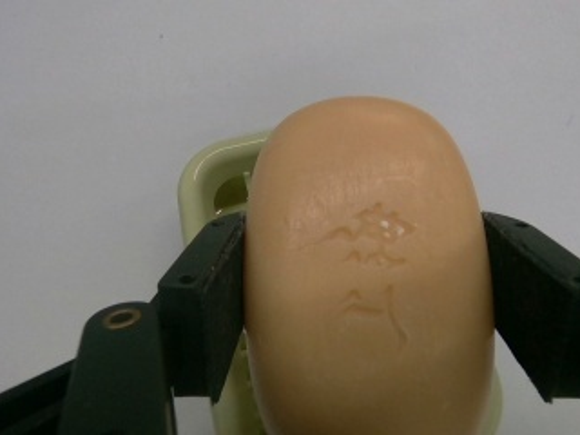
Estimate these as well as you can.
In terms of depth, which comes first from the camera: the surface at x=86, y=216 or the surface at x=102, y=44?
A. the surface at x=102, y=44
B. the surface at x=86, y=216
B. the surface at x=86, y=216
Taking depth into account, what's the distance between the surface at x=354, y=401 and the surface at x=102, y=44?
A. 16.6 in
B. 8.5 in
C. 32.4 in
B. 8.5 in
How much farther off is the surface at x=84, y=267 than the surface at x=305, y=343?
A. 0.8 in
B. 1.7 in
C. 8.1 in
D. 3.7 in
D. 3.7 in
Estimate depth: the pale green soap dish at x=211, y=182.
A. 5.9 in
B. 1.2 in
C. 2.7 in
A. 5.9 in
depth from camera for the surface at x=428, y=392
A. 5.8 in
B. 2.0 in
C. 4.0 in
D. 2.8 in
D. 2.8 in
